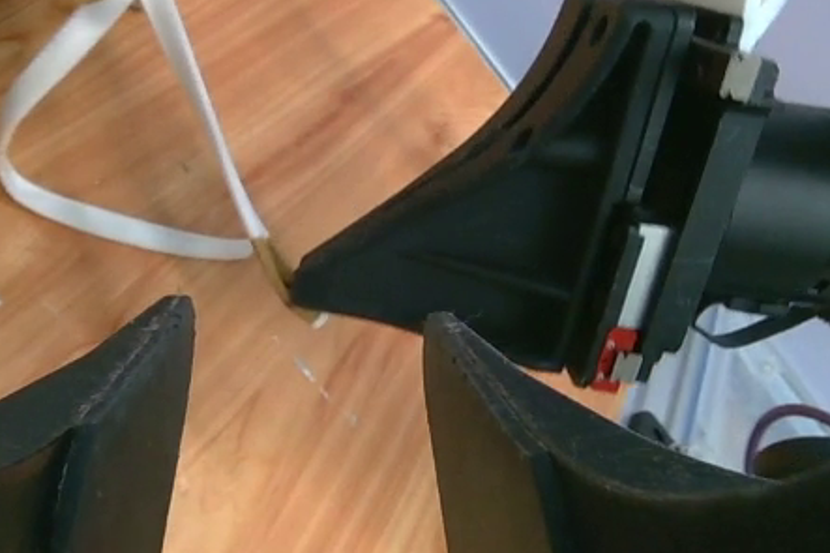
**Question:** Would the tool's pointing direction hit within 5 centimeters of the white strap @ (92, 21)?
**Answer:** no

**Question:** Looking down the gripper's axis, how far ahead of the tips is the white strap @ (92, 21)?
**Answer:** 13.3 centimeters

